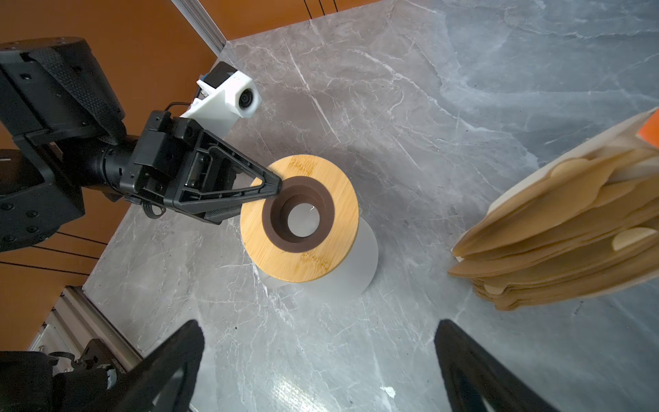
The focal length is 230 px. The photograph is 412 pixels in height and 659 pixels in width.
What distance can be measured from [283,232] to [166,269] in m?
0.336

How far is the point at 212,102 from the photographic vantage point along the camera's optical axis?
0.221m

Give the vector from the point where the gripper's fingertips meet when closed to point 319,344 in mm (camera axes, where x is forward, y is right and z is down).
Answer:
(164, -1, 102)

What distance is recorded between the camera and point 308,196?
205 mm

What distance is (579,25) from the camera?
281mm

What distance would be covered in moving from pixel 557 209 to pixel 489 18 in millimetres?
328

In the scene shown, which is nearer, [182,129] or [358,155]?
[182,129]

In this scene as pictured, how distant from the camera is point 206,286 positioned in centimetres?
35.8

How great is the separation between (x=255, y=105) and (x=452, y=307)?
0.905 feet

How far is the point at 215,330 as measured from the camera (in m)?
0.320

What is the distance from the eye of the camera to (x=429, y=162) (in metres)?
0.289

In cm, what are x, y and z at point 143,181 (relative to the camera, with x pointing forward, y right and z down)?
(17.0, -13.1, -1.2)

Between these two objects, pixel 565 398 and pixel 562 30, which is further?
pixel 562 30

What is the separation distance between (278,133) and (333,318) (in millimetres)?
311

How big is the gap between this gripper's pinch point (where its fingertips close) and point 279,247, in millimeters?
98

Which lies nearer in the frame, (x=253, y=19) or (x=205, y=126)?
(x=205, y=126)

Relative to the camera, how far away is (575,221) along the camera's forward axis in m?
0.150

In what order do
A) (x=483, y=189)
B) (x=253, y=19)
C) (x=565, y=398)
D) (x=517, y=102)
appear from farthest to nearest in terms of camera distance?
(x=253, y=19)
(x=517, y=102)
(x=483, y=189)
(x=565, y=398)

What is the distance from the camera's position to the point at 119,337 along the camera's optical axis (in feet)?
1.293

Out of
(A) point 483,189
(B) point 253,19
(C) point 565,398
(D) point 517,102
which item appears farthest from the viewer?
(B) point 253,19

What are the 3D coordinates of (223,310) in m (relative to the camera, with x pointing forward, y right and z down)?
(0.328, -0.139, 0.148)

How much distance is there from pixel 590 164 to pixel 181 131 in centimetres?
28.1

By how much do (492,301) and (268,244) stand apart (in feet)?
0.634

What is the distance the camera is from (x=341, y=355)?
0.245m

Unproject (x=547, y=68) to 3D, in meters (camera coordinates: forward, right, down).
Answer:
(0.276, 0.270, -0.146)

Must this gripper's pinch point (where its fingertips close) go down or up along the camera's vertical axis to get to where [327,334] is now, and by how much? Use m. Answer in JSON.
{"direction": "down", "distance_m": 0.092}

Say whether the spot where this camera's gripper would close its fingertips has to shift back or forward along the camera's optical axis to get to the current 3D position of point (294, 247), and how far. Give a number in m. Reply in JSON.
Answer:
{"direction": "forward", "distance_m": 0.090}
